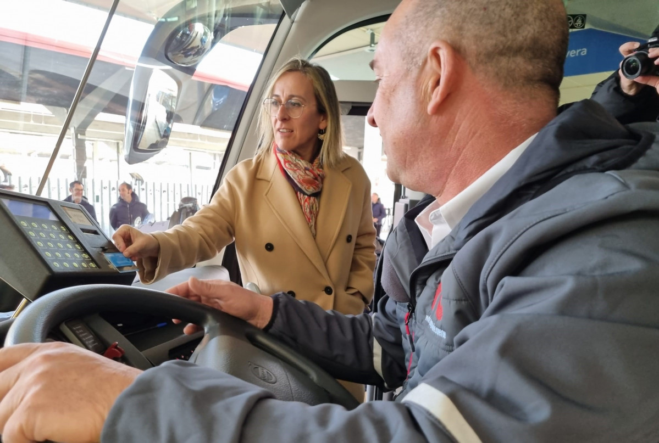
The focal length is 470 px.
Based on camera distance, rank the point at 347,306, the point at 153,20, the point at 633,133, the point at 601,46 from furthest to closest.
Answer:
1. the point at 601,46
2. the point at 153,20
3. the point at 347,306
4. the point at 633,133

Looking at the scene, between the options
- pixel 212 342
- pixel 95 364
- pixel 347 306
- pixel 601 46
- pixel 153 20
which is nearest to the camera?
pixel 95 364

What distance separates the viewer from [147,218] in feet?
10.5

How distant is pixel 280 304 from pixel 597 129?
2.53ft

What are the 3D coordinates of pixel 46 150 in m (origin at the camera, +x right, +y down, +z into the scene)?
(-1.38, -0.35, 2.29)

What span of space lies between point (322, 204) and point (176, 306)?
3.82 ft

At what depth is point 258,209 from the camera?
2.02 metres

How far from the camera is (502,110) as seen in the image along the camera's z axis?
0.92 meters

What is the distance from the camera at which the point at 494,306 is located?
60 cm

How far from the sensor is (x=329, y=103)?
2127 millimetres

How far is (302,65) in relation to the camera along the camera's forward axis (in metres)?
2.11

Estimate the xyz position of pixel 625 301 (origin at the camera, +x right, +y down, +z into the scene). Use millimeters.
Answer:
(321, 87, 507)

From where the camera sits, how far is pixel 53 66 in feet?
7.54

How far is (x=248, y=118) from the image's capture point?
11.3 ft

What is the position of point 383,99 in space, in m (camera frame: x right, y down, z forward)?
(0.12, -0.27, 1.05)

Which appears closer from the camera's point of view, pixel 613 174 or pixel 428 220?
pixel 613 174

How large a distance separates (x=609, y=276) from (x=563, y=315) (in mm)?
69

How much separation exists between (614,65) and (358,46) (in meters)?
2.41

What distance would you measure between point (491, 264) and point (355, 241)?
1505 mm

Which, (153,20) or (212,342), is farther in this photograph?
(153,20)

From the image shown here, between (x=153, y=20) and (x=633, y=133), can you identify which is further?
(x=153, y=20)

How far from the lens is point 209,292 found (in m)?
1.10

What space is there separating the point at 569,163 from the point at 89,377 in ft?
2.34
